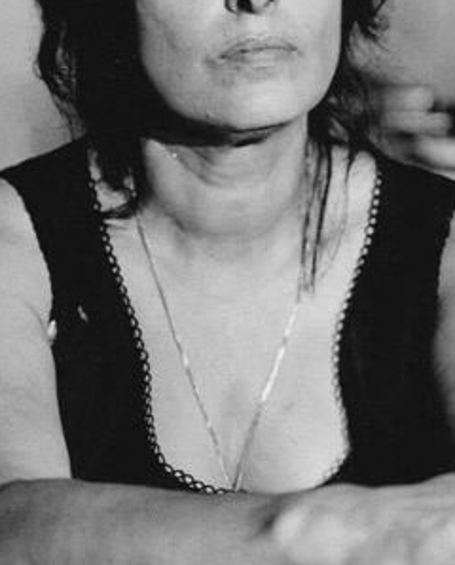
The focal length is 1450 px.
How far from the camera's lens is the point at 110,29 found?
4.37 feet

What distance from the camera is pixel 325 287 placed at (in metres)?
1.32

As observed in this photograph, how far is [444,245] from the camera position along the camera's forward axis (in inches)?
52.1

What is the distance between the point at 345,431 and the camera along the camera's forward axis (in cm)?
125

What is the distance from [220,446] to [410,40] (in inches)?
95.2

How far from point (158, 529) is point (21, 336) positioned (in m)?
0.29

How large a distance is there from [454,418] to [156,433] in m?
0.25

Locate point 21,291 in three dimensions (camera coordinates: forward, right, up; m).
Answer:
(1.21, -0.17, -0.01)

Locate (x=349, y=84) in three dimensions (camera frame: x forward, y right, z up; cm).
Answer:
(145, 12, 20)

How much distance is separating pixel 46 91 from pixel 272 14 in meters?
0.55

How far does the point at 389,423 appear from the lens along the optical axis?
125 cm

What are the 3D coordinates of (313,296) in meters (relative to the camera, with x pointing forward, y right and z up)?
(1.31, 0.08, -0.01)

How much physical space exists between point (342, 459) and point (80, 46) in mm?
483

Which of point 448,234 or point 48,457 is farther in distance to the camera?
point 448,234

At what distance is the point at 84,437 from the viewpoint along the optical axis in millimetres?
1230

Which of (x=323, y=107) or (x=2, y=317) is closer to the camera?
(x=2, y=317)

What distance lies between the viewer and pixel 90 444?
123 cm

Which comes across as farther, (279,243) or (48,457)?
(279,243)

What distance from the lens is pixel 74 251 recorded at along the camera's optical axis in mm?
1269

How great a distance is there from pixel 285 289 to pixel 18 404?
0.33m

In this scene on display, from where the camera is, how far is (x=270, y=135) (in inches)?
51.2
